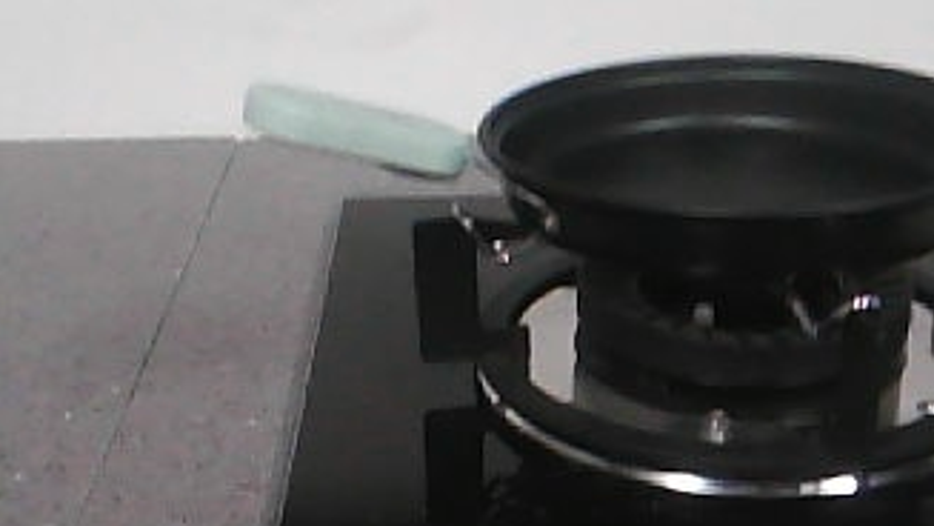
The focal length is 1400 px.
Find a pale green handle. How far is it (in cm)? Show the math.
Pixel: (287, 112)
Endpoints: (247, 102), (466, 157)
Apparent size = √((466 − 247)² + (157 − 102)²) = 226 px
True size ≈ 6.1 cm
Depth = focal length × true size / apparent size = 1400 × 6.1 / 226 = 37.8 cm
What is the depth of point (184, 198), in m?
0.640
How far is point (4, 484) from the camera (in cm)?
42.8
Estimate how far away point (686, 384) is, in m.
0.429
